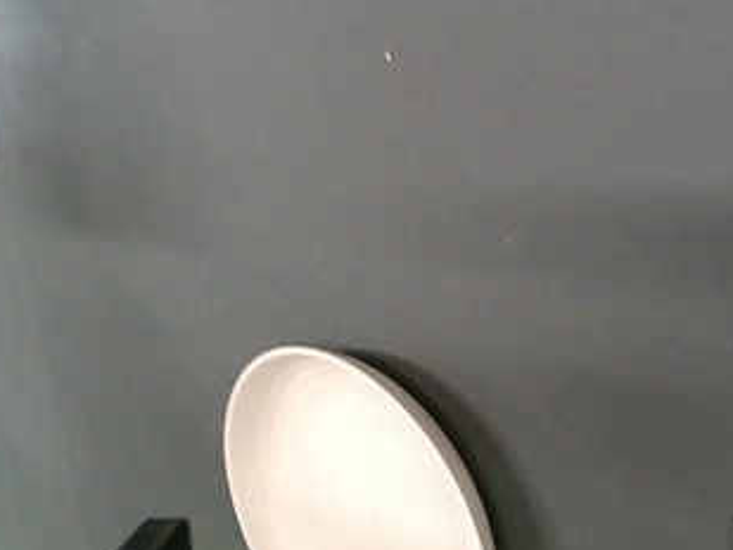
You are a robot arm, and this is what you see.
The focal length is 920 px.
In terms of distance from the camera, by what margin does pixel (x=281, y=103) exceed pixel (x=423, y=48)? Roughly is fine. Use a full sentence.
Behind pixel (x=423, y=48), at a greater camera distance, sits pixel (x=281, y=103), by 79 mm.

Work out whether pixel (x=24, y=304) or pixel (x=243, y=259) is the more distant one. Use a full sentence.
Of pixel (x=24, y=304) and pixel (x=243, y=259), the one farther from the camera is pixel (x=24, y=304).

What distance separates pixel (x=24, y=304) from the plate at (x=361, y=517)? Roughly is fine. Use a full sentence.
The plate at (x=361, y=517) lies at a distance from pixel (x=24, y=304) of about 377 mm.

